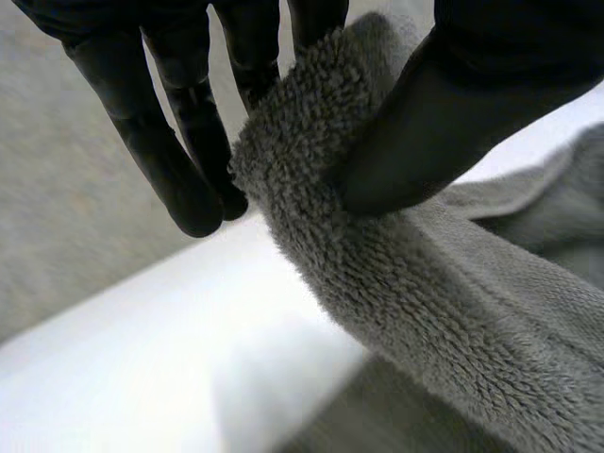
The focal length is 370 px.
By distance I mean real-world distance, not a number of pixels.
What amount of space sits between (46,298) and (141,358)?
1.154 feet

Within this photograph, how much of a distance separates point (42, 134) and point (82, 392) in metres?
0.41

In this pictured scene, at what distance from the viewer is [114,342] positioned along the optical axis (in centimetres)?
45.0

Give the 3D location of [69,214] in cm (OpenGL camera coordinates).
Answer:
(-38.7, 2.5, -60.9)

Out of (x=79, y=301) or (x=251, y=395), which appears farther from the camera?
(x=79, y=301)

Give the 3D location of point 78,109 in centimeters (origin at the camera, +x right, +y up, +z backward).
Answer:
(-35.3, 19.0, -57.8)

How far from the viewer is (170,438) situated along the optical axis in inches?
10.76

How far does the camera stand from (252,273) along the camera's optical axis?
47.8cm

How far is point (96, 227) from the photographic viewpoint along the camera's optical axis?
62.8cm

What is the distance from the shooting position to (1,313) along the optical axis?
60.5 cm

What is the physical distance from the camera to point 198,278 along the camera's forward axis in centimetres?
53.0

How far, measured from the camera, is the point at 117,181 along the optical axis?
62.3 centimetres

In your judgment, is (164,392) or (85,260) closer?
(164,392)

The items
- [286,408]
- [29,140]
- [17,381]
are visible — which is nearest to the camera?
[286,408]

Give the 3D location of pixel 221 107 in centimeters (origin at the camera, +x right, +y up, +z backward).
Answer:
(-14.5, 21.8, -65.8)

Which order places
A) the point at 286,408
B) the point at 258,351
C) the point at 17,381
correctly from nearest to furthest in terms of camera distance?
the point at 286,408 < the point at 258,351 < the point at 17,381

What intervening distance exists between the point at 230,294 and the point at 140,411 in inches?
6.32

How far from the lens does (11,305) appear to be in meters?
0.61

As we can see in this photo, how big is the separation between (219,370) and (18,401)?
278 mm

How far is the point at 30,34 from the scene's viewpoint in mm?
535

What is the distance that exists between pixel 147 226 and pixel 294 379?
0.48 meters

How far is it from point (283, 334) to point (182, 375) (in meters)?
0.10
